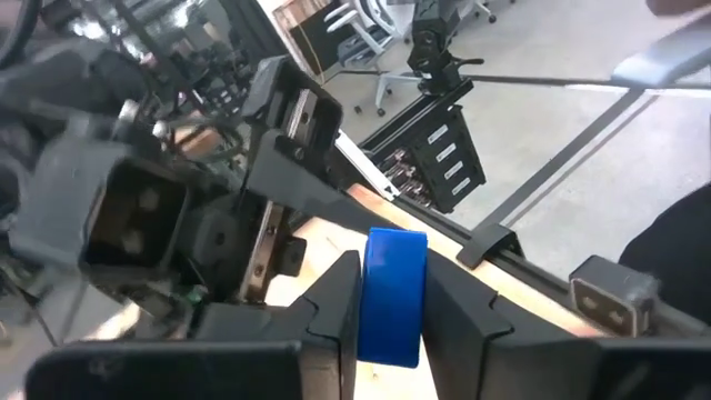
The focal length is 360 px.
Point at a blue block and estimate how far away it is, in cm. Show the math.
Pixel: (396, 248)
Edge pixels: (387, 363), (397, 230)
Size in the image = sqrt((397 - 387)^2 + (363 - 230)^2) = 133 px
True size: about 3.5 cm
Depth = focal length * true size / size in the image = 360 * 3.5 / 133 = 9.5 cm
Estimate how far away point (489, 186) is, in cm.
172.5
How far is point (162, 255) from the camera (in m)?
0.152
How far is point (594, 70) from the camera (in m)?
1.999
